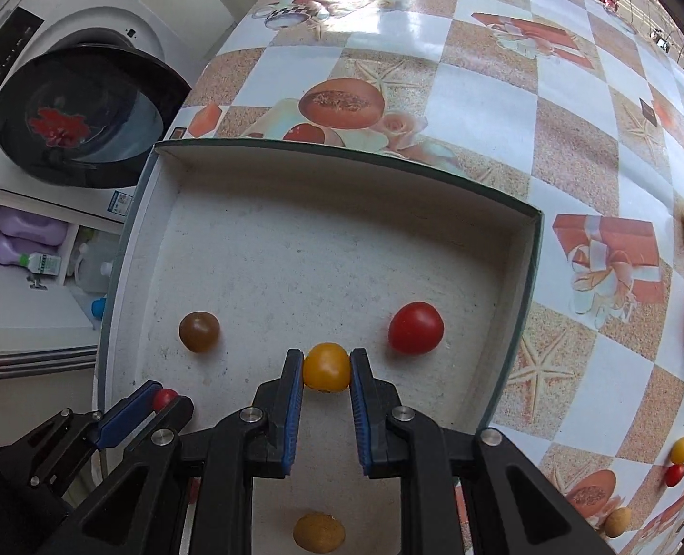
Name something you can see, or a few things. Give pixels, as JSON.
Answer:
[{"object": "glossy checkered tablecloth", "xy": [432, 27]}]

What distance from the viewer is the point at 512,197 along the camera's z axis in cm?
9.6

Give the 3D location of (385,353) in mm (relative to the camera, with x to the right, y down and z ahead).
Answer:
(20, 35, 133)

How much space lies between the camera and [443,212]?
0.421 ft

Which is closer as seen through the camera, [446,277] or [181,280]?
[446,277]

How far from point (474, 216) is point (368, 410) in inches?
3.69

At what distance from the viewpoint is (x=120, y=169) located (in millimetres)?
530

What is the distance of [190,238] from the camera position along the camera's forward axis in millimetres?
164

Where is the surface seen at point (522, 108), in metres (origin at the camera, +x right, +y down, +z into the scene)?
(0.110, -0.101, 0.129)

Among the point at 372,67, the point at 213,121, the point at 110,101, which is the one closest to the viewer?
the point at 372,67

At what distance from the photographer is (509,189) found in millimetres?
129

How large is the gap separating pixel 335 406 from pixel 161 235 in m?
0.15

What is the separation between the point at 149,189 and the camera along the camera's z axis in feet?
0.48

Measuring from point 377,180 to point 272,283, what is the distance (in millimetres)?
73

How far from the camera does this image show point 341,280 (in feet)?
0.46

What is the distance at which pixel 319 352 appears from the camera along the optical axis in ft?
0.38

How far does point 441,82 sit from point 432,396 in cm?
17.6

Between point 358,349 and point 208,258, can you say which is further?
point 208,258
